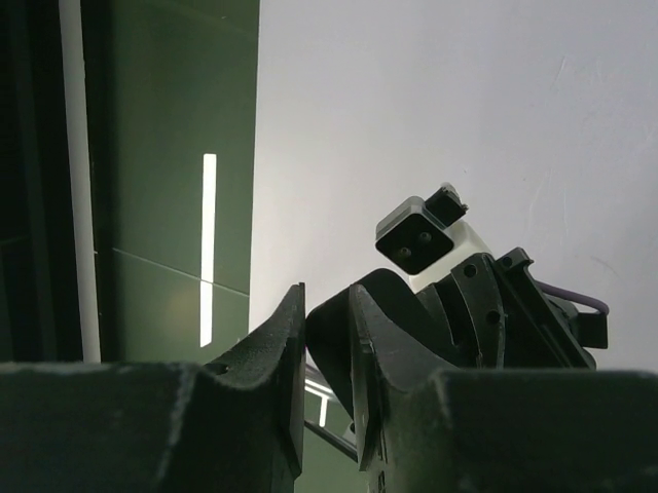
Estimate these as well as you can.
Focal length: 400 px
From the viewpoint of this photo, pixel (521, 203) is 66.1 cm away.
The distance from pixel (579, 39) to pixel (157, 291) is 149.7 cm.
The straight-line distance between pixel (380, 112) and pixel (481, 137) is 19.0 cm.
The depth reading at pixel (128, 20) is 138.3 cm.
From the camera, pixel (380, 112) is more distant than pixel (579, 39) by 16.5 cm.
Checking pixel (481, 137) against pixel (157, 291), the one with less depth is pixel (481, 137).
